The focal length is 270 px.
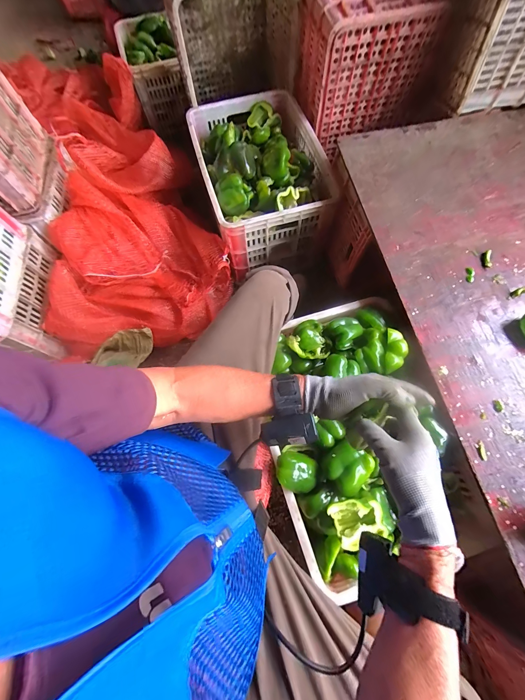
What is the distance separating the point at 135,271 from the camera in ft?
2.92

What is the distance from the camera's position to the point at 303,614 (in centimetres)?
35.6

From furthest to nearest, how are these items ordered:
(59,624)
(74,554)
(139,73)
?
(139,73)
(74,554)
(59,624)

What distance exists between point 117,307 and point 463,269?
92.1cm

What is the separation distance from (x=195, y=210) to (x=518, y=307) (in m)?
1.03

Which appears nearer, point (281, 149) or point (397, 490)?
point (397, 490)

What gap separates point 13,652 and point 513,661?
2.402 ft

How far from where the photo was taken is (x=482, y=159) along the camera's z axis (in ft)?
2.29

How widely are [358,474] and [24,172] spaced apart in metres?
1.19

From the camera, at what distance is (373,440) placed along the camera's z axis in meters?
0.32

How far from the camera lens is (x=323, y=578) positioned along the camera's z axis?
46.3cm

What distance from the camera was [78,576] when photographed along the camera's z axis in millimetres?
145

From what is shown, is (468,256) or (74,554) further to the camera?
(468,256)

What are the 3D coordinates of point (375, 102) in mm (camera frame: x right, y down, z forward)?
(346, -755, 835)

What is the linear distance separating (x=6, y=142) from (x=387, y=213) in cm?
103.7

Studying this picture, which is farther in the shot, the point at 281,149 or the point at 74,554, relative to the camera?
the point at 281,149

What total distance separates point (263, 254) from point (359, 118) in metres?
0.53

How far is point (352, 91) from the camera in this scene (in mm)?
795

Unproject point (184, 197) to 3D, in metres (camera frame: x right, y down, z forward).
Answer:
(-0.306, -0.598, 1.076)

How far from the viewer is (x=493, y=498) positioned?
439mm

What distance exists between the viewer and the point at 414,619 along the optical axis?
0.23 m

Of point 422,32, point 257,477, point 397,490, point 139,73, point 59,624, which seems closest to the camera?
point 59,624

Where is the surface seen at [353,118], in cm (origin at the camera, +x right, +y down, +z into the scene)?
(28.9, -73.3, 86.6)
